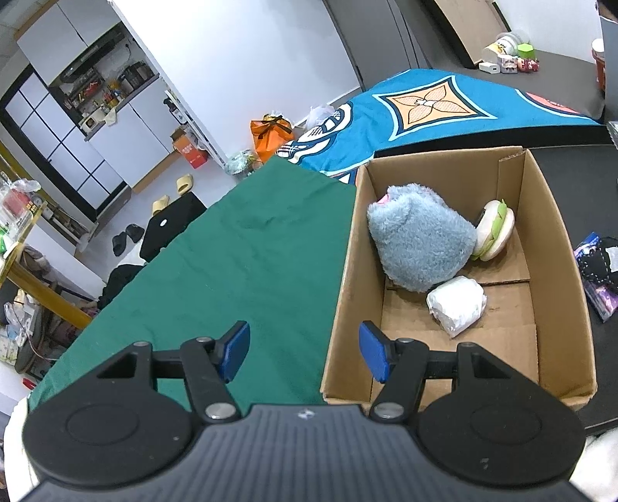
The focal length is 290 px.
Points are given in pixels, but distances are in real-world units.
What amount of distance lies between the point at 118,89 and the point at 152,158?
0.78 m

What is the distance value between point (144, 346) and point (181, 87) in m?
1.33

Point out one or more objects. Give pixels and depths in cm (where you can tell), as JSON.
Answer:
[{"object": "grey-blue plush", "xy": [417, 239], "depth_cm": 19.3}, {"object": "box", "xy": [541, 232], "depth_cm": 15.7}, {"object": "green cloth", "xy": [240, 270], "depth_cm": 37.9}, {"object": "dark purple packet", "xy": [602, 301]}, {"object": "soft burger toy", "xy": [496, 230], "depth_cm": 18.8}]

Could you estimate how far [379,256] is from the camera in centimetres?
23.4

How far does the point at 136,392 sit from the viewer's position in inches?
2.30

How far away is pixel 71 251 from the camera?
2074 millimetres

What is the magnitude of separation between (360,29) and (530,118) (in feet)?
3.92

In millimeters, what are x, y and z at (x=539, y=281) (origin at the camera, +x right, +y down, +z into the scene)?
(181, 18, 167)

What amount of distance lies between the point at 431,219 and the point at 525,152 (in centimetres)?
10.5

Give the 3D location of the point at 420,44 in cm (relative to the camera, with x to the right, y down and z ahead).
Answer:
(27.7, -51.0, 50.2)

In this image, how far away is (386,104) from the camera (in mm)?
467

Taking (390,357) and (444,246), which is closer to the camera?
(390,357)

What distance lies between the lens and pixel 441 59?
1.717ft

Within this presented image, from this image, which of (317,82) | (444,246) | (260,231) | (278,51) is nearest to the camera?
(444,246)

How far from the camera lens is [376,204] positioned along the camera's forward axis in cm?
20.6

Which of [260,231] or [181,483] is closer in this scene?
[181,483]

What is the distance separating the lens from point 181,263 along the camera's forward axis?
1.475 ft

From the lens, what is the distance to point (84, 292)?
1251 mm
